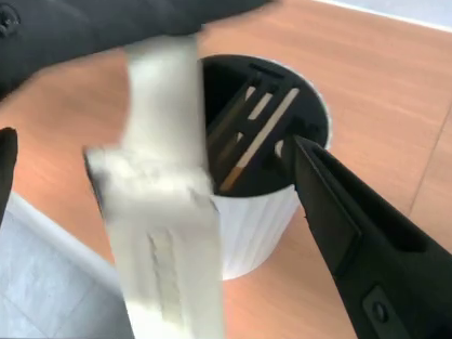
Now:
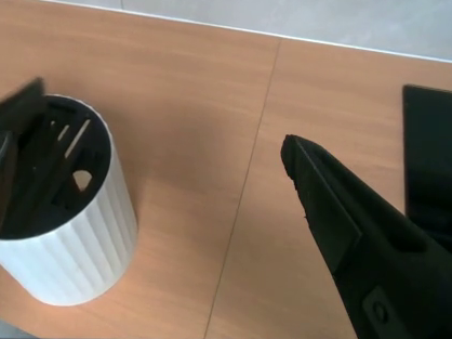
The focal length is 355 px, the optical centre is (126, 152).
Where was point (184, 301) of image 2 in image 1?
[329, 307]
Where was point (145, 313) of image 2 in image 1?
[282, 309]
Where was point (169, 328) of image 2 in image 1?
[309, 332]
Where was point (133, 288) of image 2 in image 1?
[271, 280]
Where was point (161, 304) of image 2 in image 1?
[302, 304]
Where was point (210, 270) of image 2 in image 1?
hidden
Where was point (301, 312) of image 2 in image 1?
out of view
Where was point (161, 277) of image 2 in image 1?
[304, 276]
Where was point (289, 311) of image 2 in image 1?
out of view
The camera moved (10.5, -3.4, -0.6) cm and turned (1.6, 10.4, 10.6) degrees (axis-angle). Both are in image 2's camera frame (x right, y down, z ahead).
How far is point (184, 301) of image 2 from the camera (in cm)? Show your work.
In image 1: (329, 307)
Lens distortion: small
Without the rotation = (329, 307) rotated by (-1.6, -10.4, -10.6) degrees = (276, 273)
Shift in x = 276 - 184 = 92 px
Pixels from centre = 276 - 126 = 150 px
Depth = (focal length · move right - pixels from centre · move ahead) / shift = (355 · 10.5 - 150 · (-0.6)) / 92 = (3727.5 - (-90)) / 92 = 3817.5 / 92 = 41.5 cm
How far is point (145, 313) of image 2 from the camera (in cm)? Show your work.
In image 1: (282, 309)
Lens distortion: small
Without the rotation = (282, 309) rotated by (-1.6, -10.4, -10.6) degrees = (237, 286)
Shift in x = 237 - 145 = 92 px
Pixels from centre = 237 - 126 = 111 px
Depth = (focal length · move right - pixels from centre · move ahead) / shift = (355 · 10.5 - 111 · (-0.6)) / 92 = (3727.5 - (-66.6)) / 92 = 3794.1 / 92 = 41.2 cm
